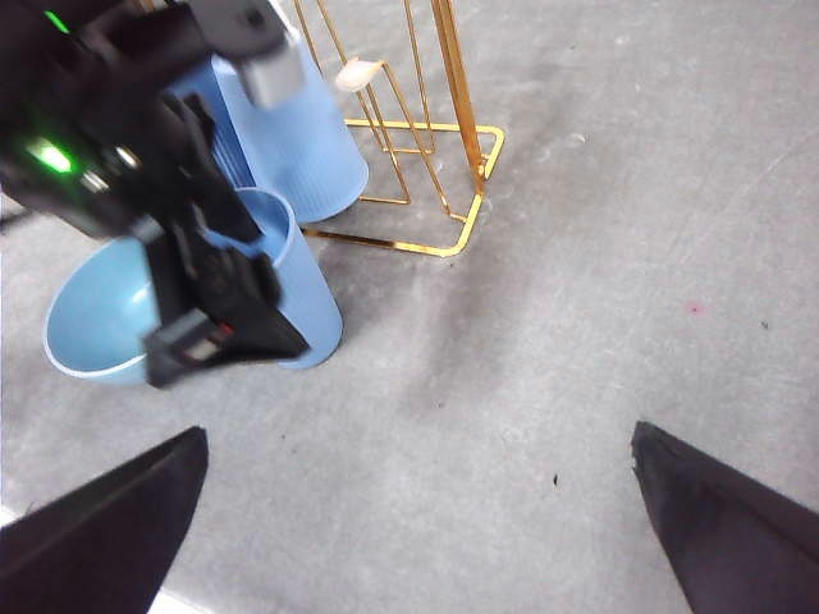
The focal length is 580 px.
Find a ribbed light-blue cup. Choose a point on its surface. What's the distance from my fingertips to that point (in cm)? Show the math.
Where the fingertips would meet: pixel (424, 443), depth ≈ 12.3 cm
Ribbed light-blue cup: pixel (302, 156), depth ≈ 37.3 cm
Ahead = object depth - fingertip depth = 37.3 - 12.3 = 25.0 cm
Right of the fingertips ≈ -7.7 cm
Down from the fingertips ≈ -12.6 cm
Total distance = √(ahead² + right² + down²) = √(25.0² + (-7.7)² + (-12.6)²) = 29.0 cm
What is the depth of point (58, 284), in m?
0.506
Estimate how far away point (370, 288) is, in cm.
41.5
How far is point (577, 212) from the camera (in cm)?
40.2
